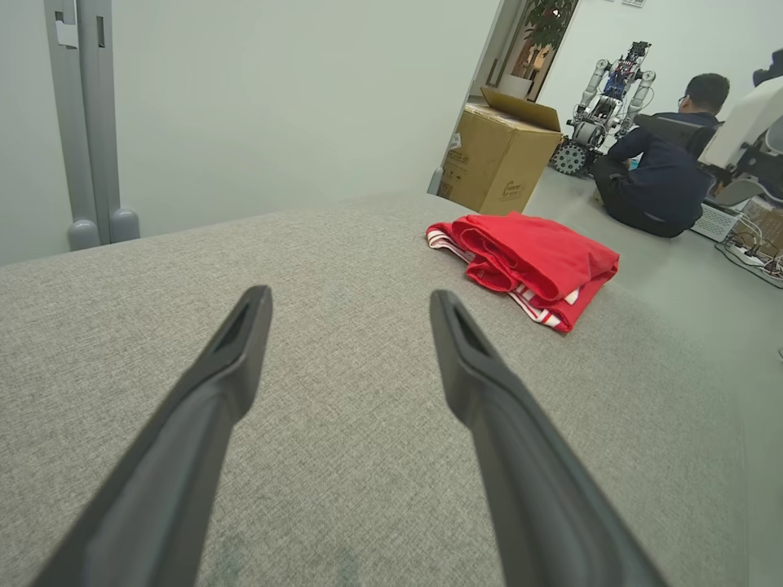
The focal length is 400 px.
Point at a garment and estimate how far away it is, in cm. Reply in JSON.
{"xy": [666, 186], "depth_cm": 160.7}
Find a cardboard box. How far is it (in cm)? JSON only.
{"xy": [506, 137], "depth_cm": 101.7}
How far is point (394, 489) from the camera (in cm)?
17.8
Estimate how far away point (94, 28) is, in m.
0.417
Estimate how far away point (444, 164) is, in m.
1.130
